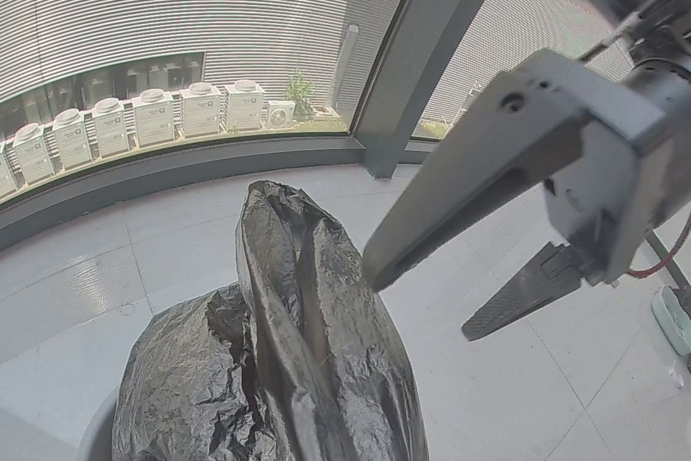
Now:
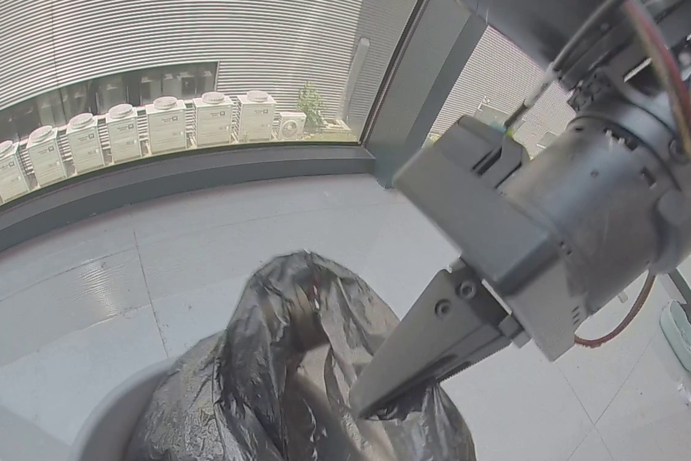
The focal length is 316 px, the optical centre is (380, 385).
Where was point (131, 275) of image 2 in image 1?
[125, 272]
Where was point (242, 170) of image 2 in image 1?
[232, 162]
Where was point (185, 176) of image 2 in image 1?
[175, 170]
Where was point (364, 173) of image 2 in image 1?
[354, 163]
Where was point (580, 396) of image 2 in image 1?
[571, 380]
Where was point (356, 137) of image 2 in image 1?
[346, 126]
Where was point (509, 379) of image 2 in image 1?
[501, 365]
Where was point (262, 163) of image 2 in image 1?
[252, 155]
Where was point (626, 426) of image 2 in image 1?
[618, 409]
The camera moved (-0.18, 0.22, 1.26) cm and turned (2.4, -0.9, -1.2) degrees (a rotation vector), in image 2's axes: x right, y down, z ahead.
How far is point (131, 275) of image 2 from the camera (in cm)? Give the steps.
Match in image 1: (125, 272)
Lens distortion: too large to triangulate
Estimated depth ≈ 45.2 cm
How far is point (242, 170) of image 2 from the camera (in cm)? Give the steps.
Match in image 1: (232, 162)
Lens distortion: too large to triangulate
Estimated depth ≈ 59.3 cm
